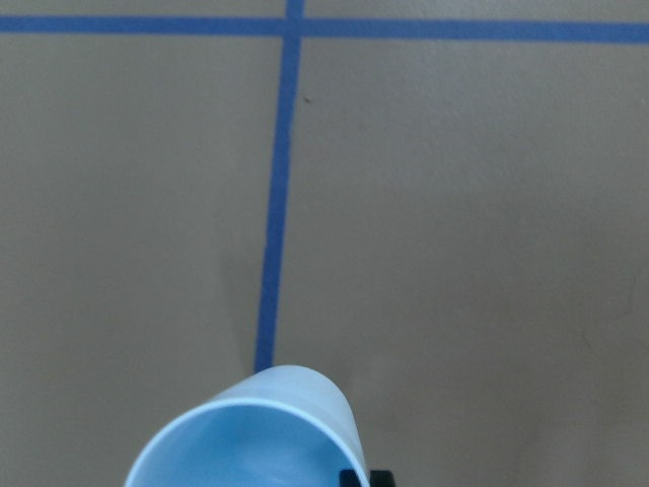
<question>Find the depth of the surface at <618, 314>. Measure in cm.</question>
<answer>22.2 cm.</answer>
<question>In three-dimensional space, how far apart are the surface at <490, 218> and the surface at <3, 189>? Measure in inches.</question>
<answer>10.7 in.</answer>
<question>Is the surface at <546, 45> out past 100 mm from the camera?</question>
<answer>Yes.</answer>
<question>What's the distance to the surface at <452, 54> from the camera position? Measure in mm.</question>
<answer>237 mm.</answer>
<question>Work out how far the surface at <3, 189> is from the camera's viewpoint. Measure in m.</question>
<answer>0.271 m.</answer>
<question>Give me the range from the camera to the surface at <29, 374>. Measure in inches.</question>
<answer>10.4 in.</answer>
